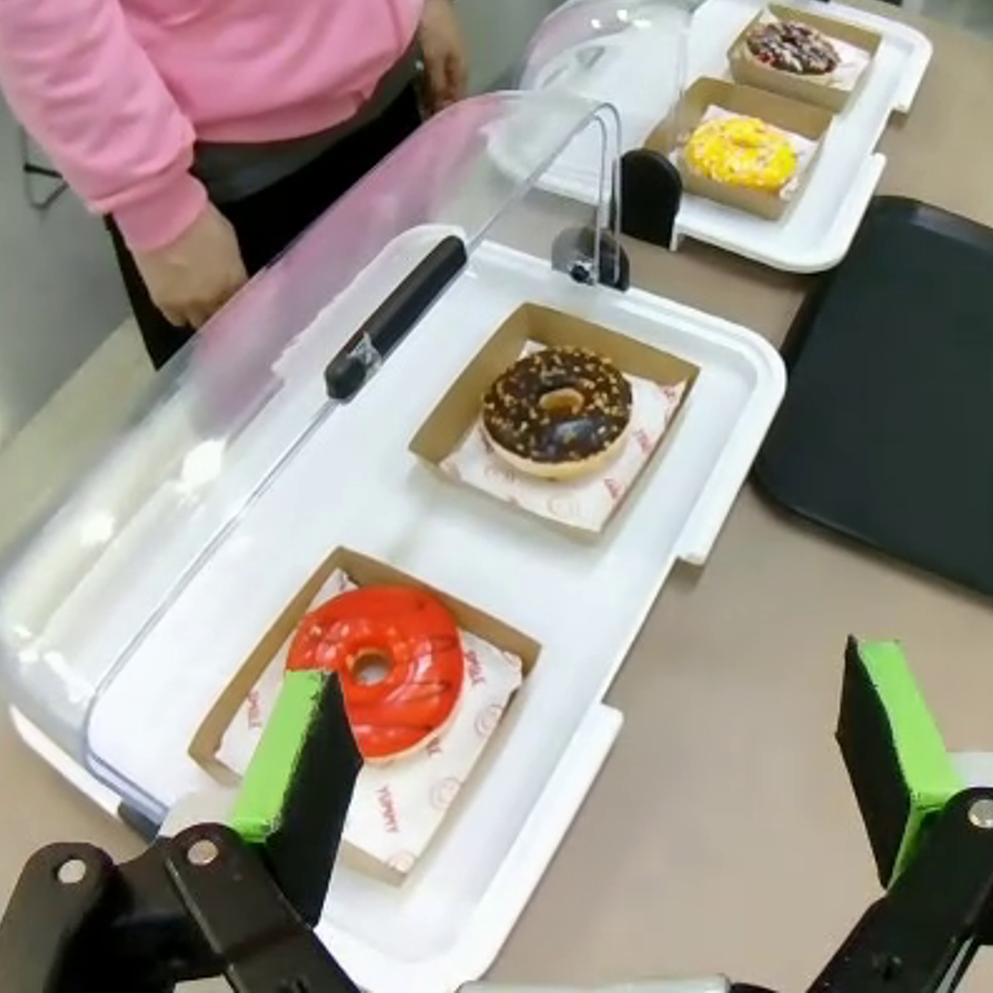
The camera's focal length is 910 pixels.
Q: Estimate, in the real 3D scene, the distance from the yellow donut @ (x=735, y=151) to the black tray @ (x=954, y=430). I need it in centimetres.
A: 29.2 cm
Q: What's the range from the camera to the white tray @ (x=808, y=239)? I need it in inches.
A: 27.0 in
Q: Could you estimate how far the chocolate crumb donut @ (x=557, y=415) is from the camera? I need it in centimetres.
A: 54.7 cm
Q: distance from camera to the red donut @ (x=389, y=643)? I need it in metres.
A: 0.444 m
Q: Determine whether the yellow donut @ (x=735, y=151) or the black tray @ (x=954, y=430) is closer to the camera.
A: The black tray
